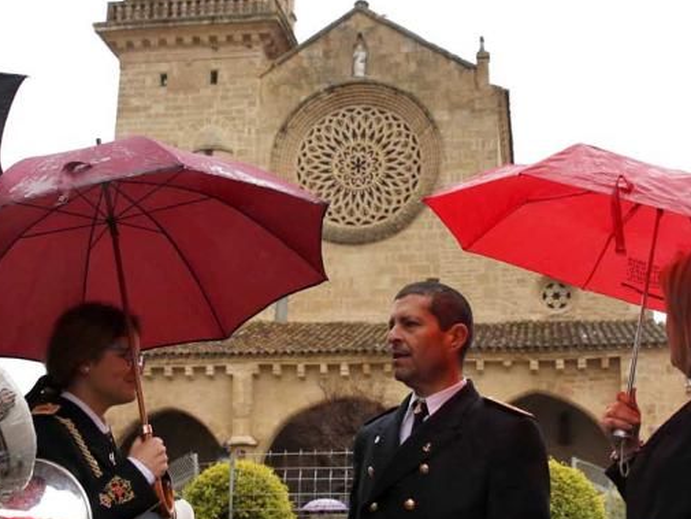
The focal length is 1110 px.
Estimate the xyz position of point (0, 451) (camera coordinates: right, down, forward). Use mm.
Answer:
(-708, 395, 2328)

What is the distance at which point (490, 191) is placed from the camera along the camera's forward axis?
13.0 feet

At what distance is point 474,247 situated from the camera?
4497 millimetres

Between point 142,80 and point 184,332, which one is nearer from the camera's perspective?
point 184,332

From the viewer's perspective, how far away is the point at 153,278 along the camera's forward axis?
431cm

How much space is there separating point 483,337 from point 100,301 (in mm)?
20328

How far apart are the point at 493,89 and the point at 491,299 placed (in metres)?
5.30

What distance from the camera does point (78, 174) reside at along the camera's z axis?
3.31 metres

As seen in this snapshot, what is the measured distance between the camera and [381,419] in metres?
3.57

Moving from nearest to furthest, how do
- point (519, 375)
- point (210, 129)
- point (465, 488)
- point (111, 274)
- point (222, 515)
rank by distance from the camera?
point (465, 488) → point (111, 274) → point (222, 515) → point (519, 375) → point (210, 129)

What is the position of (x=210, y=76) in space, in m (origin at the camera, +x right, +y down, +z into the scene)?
(-3.42, -4.65, 28.69)

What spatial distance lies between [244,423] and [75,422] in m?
20.3

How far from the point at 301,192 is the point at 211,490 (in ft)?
27.3

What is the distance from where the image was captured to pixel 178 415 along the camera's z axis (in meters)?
25.2

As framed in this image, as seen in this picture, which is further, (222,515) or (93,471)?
(222,515)

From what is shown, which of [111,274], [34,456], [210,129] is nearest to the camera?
[34,456]

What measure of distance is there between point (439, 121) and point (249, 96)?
4878mm

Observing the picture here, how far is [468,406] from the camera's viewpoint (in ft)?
10.6

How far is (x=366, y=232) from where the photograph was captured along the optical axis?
87.3 feet

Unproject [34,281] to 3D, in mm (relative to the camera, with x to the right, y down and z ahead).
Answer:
(-1129, 81, 4136)

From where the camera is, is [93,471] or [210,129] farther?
[210,129]

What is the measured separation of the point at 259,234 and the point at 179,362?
20.2 metres

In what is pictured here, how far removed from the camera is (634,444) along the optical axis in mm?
3218
